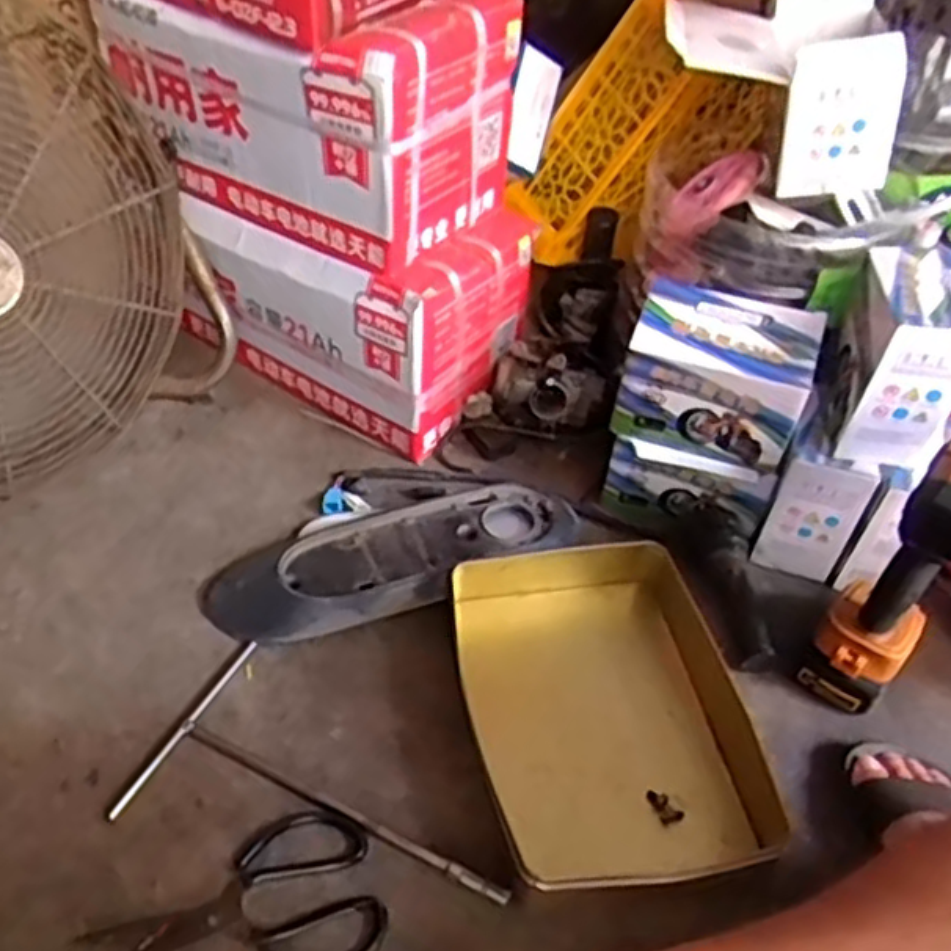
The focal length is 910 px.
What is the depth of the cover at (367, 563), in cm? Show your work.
Edges: (201, 614), (571, 506)
Actual size ≈ 37.5 cm
Apparent size = √((571 - 201)² + (614 - 506)²) = 385 px
Distance = focal length × actual size / apparent size = 910 × 37.5 / 385 = 88.6 cm
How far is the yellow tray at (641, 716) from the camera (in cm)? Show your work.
Edges: (557, 549), (666, 884)
Actual size ≈ 29.3 cm
Apparent size = √((666 - 557)² + (884 - 549)²) = 352 px
Distance = focal length × actual size / apparent size = 910 × 29.3 / 352 = 75.7 cm
